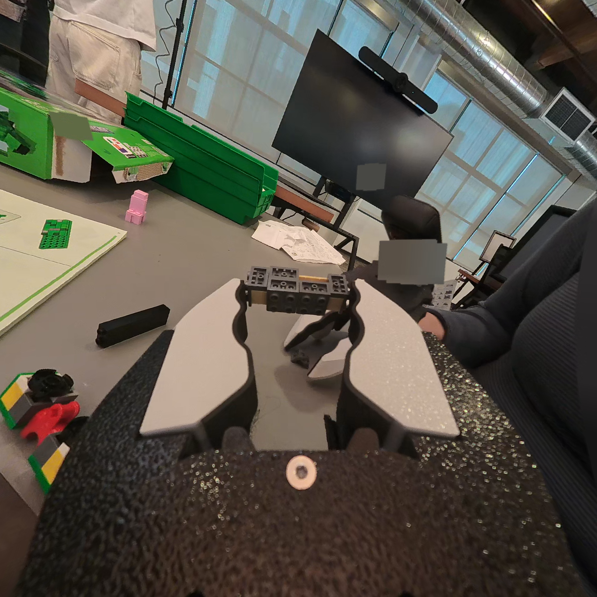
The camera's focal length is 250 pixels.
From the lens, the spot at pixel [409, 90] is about 226.9 cm away.
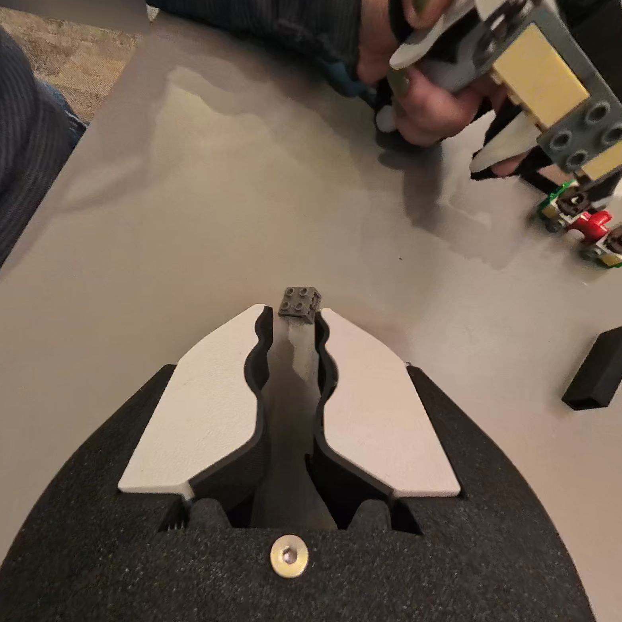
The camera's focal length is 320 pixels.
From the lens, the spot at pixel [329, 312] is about 12.1 cm away.
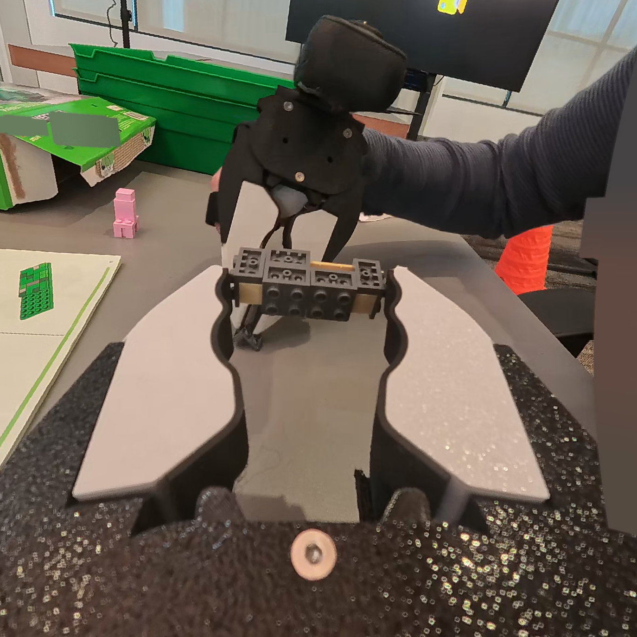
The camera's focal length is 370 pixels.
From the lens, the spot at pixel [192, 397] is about 7.7 cm away.
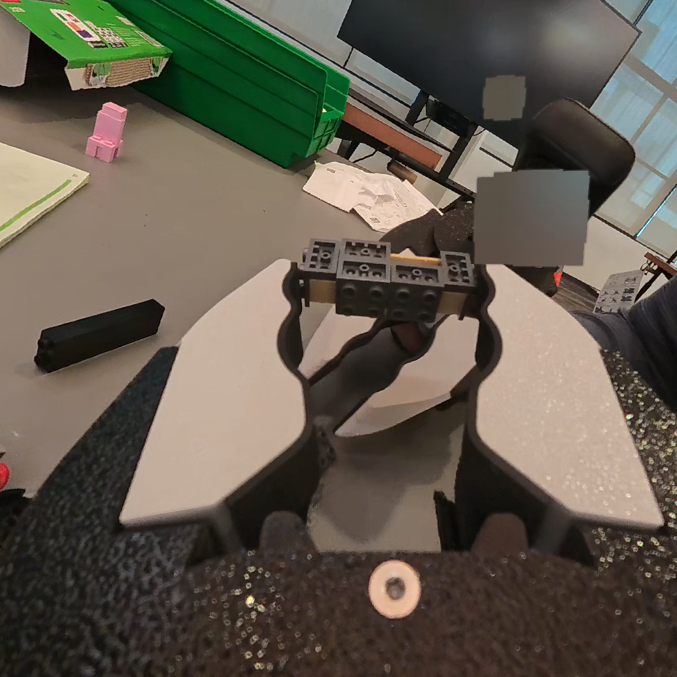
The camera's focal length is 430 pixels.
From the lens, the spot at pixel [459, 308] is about 12.9 cm away.
